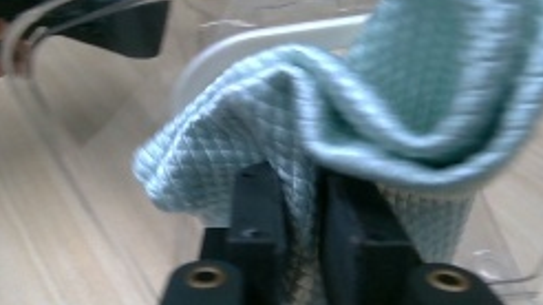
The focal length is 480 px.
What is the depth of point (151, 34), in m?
0.169
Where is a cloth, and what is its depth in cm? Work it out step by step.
Location: (411, 113)
Edges: (221, 75), (473, 193)
Size in the image = √((473 − 221)² + (193 − 75)²) = 278 px
Actual size ≈ 5.0 cm
Distance from the camera = focal length × actual size ÷ size in the image = 480 × 5.0 ÷ 278 = 8.6 cm
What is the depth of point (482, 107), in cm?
7.7
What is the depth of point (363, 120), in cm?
8.3
